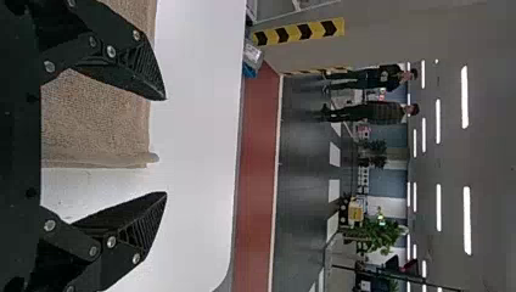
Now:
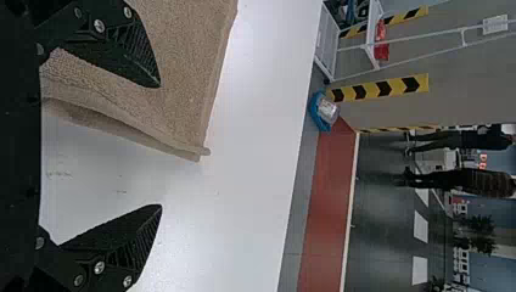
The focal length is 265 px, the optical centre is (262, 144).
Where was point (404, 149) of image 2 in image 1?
[322, 87]
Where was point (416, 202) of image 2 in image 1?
[331, 134]
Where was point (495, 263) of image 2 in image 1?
[387, 174]
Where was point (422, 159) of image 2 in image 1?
[337, 96]
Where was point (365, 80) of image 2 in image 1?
[287, 23]
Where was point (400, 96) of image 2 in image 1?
[320, 39]
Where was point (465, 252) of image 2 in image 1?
[366, 169]
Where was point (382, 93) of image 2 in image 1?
[303, 36]
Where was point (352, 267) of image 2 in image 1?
[281, 198]
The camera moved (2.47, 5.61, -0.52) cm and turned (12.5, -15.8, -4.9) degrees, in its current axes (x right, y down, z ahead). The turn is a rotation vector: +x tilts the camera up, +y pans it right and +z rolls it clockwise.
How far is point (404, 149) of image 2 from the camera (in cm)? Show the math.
Same point in image 1: (322, 87)
Lens distortion: small
Corrected for the turn = (322, 87) rotated by (-12.5, 15.8, 4.9) degrees = (407, 152)
Disparity in x = 407 - 404 = 3 px, too small to triangulate
Depth by eye ~ 492.9 cm
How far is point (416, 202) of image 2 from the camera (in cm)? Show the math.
Same point in image 1: (331, 134)
Lens distortion: small
Corrected for the turn = (331, 134) rotated by (-12.5, 15.8, 4.9) degrees = (418, 205)
Disparity in y = 205 - 202 = 3 px, too small to triangulate
Depth by eye ~ 584.2 cm
